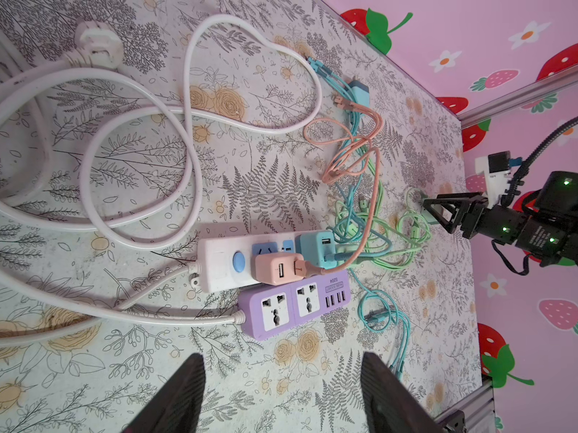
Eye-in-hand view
Question: how far away is the surface at x=410, y=223 from the camera in this shot
1: 0.527 m
2: 0.280 m
Answer: 1: 0.527 m

Question: How far is the surface at x=39, y=342 from where the picture was taken?
1: 0.184 m
2: 0.085 m
3: 0.040 m
Answer: 1: 0.184 m

Question: what is distance of the blue charger cube seen at x=317, y=245 to the camera
1: 0.124 m
2: 0.266 m
Answer: 2: 0.266 m

Question: From the camera, how far is the white plastic power strip seen at x=221, y=262?
1: 0.427 m
2: 0.245 m
3: 0.141 m
Answer: 2: 0.245 m

Question: Report the depth value at the glossy lilac rectangular power strip seen at x=293, y=303.
1: 0.135 m
2: 0.029 m
3: 0.289 m
4: 0.063 m
Answer: 3: 0.289 m

Question: From the camera, how far is the rounded peach charger cube seen at x=277, y=268?
1: 0.538 m
2: 0.353 m
3: 0.231 m
Answer: 3: 0.231 m

Question: Seen from the camera, which is farther off, the surface at x=477, y=15 or the surface at x=63, y=59?
1: the surface at x=477, y=15
2: the surface at x=63, y=59
Answer: 1: the surface at x=477, y=15

